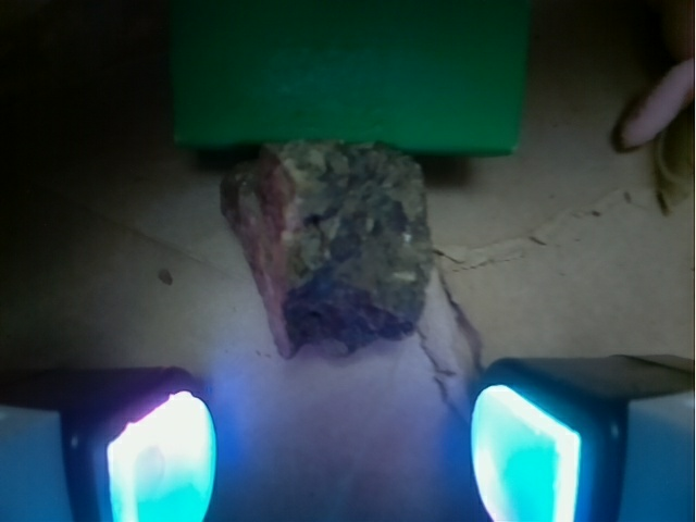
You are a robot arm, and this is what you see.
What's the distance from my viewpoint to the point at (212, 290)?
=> 9.1 cm
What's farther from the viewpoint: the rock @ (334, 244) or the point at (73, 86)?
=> the point at (73, 86)
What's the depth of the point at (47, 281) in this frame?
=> 9.3 cm
